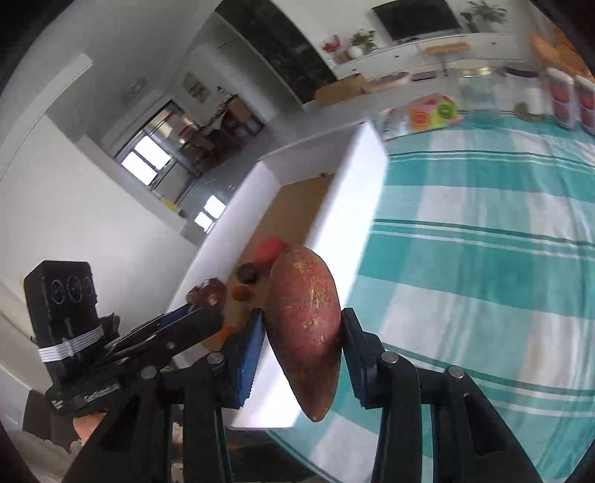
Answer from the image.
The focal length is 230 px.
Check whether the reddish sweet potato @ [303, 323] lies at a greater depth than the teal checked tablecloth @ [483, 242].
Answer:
no
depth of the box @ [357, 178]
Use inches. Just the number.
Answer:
11.9
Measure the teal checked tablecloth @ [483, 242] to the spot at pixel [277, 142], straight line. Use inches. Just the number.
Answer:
114.4
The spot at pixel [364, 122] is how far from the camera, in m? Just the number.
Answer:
0.335
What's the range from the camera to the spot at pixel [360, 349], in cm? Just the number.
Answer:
8.2
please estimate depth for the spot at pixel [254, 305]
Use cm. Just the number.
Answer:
39.1
